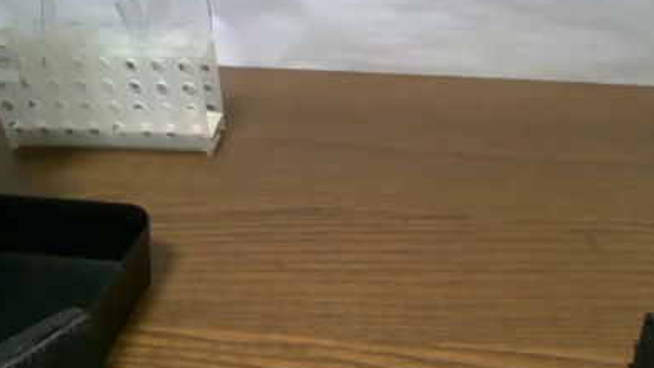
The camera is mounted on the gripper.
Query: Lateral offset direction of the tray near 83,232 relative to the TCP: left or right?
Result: left
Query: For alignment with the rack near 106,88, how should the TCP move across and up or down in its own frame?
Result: left by 21.9 cm, down by 7.6 cm
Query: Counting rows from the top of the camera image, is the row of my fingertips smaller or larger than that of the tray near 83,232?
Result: larger
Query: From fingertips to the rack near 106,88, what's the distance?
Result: 42.2 cm
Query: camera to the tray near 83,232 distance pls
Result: 34.5 cm
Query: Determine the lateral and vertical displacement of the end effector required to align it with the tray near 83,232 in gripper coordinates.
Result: left by 18.2 cm, down by 12.1 cm
